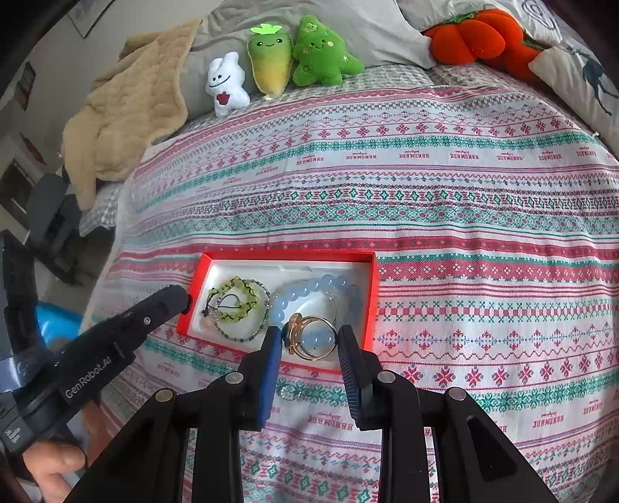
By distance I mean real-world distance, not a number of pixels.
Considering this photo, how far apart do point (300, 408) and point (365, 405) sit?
14.4 cm

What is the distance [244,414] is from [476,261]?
0.220 metres

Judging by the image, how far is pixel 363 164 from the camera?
278mm

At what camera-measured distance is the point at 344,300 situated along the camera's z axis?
181 millimetres

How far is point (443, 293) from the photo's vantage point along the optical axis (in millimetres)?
187

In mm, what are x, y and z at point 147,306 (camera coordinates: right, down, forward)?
(-102, 22, 123)

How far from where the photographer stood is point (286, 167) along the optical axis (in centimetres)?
31.4

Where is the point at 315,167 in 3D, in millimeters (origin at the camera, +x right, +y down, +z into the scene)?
(7, -139, 295)

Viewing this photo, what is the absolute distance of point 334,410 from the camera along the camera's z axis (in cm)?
17.6

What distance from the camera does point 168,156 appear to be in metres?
0.447

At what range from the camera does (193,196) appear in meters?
0.378

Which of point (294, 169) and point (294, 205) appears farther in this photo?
point (294, 169)

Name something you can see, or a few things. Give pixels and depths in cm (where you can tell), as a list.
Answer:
- green bracelet (235, 297)
- bed (465, 185): 22.6 cm
- gold ring (310, 338)
- blue bracelet (310, 288)
- red box (372, 293): 16.4 cm

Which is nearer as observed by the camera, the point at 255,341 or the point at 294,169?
the point at 255,341

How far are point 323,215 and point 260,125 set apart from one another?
0.815 feet

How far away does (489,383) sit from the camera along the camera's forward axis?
0.463 feet

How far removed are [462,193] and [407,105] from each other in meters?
0.171

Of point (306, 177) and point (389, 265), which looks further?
point (306, 177)
